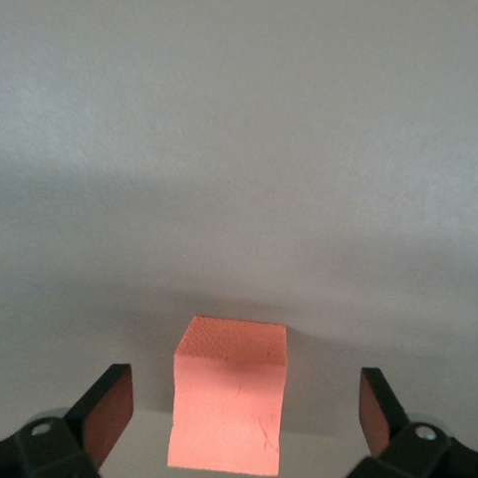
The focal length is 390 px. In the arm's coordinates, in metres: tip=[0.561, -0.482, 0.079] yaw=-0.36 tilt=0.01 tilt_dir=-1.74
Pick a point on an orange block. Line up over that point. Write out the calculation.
Orange block: at (230, 393)
Where the gripper would land: (250, 363)
Gap right in the image ≈ -0.010 m
Gap up in the image ≈ -0.014 m
Image right, in the arm's axes = (cos(yaw), sin(yaw)) = (cos(-0.36), sin(-0.36)) = (0.936, -0.352)
Image up, in the arm's axes = (-sin(yaw), cos(yaw)) = (0.352, 0.936)
Move = gap right × image right + gap up × image up = -0.010 × (0.936, -0.352) + (-0.014) × (0.352, 0.936) = (-0.014, -0.010) m
Target = tip + move = (0.561, -0.482) + (-0.014, -0.010) = (0.547, -0.492) m
Distance to move = √((-0.014)² + (-0.010)²) = 0.017 m
Lined up before the move (within 0.02 m)? 0.017 < 0.02, so yes
